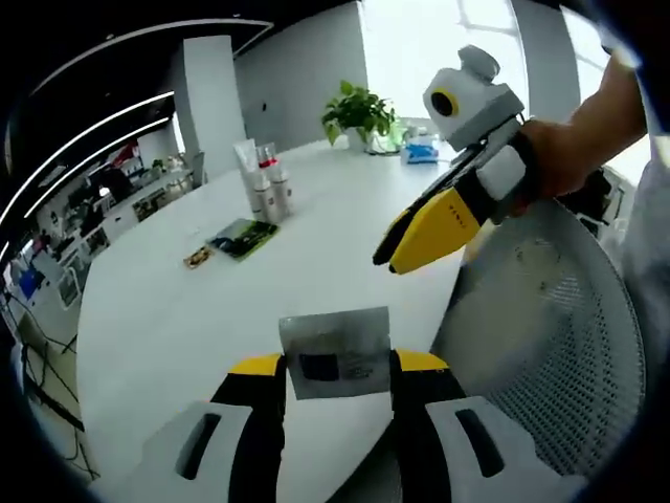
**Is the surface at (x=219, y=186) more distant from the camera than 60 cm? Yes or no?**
yes

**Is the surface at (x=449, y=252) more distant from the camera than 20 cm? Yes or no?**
no

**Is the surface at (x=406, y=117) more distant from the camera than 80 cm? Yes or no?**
yes

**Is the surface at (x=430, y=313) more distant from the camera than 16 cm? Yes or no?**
yes

